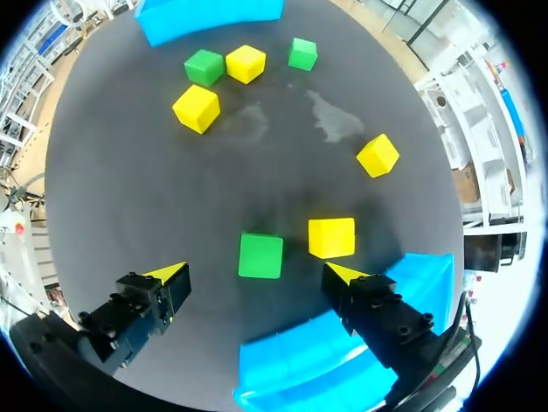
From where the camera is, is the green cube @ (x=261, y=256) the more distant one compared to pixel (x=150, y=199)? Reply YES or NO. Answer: NO
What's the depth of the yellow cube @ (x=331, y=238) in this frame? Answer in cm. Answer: 13.1 centimeters
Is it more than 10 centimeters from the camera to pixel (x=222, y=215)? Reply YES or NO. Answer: YES
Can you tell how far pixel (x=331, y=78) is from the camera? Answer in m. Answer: 0.181 meters
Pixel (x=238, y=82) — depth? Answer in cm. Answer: 16.5 centimeters
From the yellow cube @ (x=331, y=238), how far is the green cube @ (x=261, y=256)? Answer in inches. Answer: 2.1 inches
